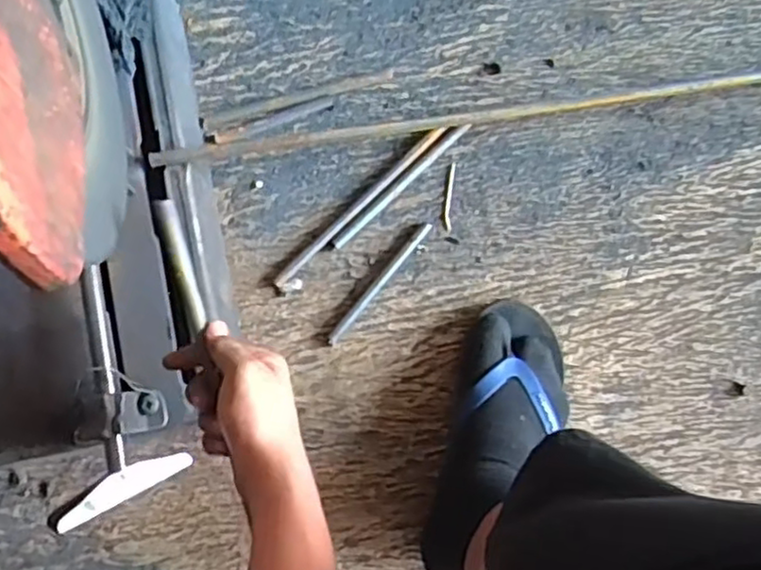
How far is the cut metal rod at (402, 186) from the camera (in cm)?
69.5
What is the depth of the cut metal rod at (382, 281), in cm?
67.6
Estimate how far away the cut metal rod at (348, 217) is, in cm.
69.0
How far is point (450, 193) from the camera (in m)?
0.696
